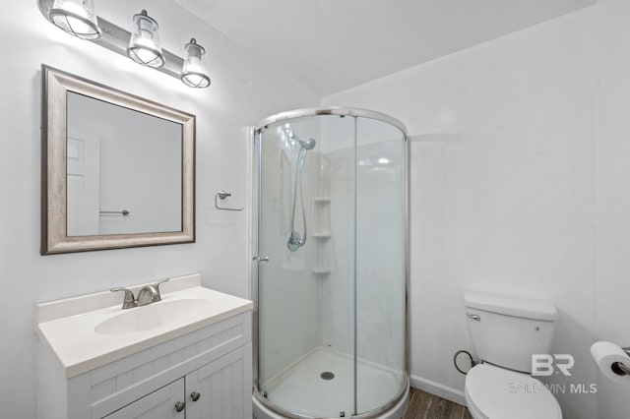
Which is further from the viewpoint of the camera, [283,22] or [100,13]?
[283,22]

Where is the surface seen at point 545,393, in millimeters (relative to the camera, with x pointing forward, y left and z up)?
(1238, -1074, -859)

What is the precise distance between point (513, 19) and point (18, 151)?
253 cm

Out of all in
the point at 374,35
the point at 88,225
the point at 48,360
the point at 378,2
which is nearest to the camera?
the point at 48,360

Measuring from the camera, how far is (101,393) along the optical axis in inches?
31.3

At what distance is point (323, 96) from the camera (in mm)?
2562

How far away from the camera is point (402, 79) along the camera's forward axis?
2109mm

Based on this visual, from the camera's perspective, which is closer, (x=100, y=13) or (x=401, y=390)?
(x=100, y=13)

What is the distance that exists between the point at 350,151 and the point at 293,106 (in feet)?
2.67

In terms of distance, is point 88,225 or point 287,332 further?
point 287,332

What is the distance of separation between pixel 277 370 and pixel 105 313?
1.15 meters

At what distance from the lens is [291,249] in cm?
188

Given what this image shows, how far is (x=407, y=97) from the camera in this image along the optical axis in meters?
2.09

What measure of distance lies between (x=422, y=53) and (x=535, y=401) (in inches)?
83.3

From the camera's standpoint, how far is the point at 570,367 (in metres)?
1.51

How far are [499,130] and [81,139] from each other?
2.28 metres

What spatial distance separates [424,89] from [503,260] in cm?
132

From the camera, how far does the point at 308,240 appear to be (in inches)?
74.4

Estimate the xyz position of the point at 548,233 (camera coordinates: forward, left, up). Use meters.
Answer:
(1.57, -1.38, -0.14)

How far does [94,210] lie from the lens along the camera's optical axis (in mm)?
1180

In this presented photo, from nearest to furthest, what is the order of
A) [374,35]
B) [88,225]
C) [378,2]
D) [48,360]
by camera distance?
1. [48,360]
2. [88,225]
3. [378,2]
4. [374,35]

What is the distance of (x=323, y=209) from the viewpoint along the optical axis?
6.13ft

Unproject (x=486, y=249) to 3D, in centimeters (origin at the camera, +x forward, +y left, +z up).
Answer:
(175, -113, -26)
